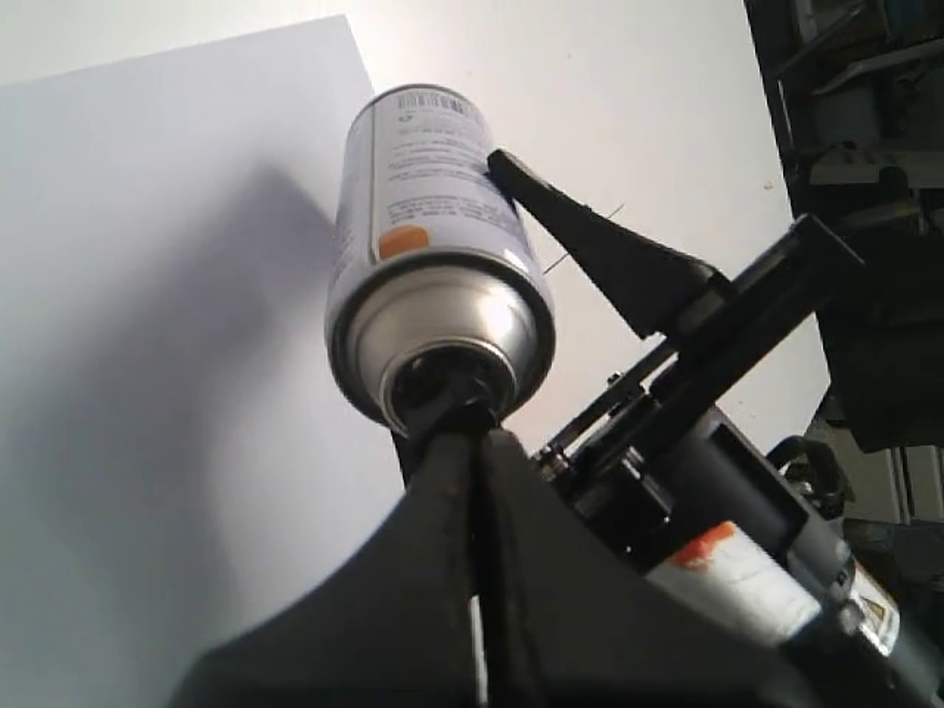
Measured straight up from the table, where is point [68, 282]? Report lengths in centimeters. 0.0
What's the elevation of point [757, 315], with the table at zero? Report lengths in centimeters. 17.8
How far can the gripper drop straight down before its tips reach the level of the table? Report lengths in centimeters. 16.2
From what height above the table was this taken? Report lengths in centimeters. 24.3
